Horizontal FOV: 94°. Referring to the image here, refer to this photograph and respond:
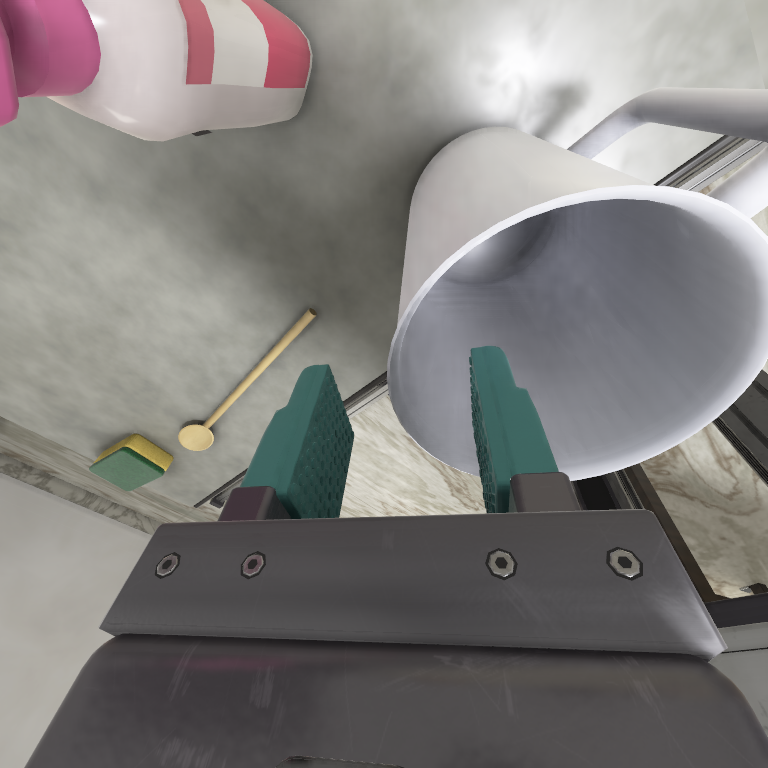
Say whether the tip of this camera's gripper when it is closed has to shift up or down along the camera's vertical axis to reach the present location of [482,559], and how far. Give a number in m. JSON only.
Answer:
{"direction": "down", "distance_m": 0.024}

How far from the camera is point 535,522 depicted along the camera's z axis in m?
0.06

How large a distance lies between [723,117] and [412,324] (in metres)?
0.14

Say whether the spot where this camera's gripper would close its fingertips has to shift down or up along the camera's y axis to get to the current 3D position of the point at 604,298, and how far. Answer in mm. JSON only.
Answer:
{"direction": "up", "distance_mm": 52}

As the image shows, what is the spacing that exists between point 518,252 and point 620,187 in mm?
225

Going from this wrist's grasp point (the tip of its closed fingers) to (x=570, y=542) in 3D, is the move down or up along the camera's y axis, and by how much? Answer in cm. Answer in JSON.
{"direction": "down", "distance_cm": 2.1}

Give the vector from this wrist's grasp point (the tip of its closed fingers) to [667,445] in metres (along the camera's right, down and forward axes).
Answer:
(0.103, 0.019, 0.007)

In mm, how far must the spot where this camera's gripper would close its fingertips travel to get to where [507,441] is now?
54

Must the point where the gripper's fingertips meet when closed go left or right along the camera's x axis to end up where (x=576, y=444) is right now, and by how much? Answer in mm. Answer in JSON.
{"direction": "right", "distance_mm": 81}

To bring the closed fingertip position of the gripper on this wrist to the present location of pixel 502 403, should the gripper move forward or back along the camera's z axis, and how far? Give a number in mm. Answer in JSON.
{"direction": "back", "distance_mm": 39}

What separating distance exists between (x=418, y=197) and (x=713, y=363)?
16.8cm

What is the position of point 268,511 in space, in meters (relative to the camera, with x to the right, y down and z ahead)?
(-0.026, 0.029, 0.081)

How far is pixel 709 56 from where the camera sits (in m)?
0.21

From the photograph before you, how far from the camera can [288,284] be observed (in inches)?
12.94

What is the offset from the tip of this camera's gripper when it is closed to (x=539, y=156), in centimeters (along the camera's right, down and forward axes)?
(5.1, -9.1, 0.3)

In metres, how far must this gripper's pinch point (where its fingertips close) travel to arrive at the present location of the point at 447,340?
0.11

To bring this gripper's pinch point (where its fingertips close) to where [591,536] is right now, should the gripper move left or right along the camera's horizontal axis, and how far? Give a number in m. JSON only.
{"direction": "right", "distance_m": 0.025}

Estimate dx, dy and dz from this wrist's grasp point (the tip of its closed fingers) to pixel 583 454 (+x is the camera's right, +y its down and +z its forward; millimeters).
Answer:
(81, 27, 27)

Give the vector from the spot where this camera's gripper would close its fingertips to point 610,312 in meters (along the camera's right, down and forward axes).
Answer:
(0.112, -0.042, 0.056)

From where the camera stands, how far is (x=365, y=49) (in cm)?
22.2
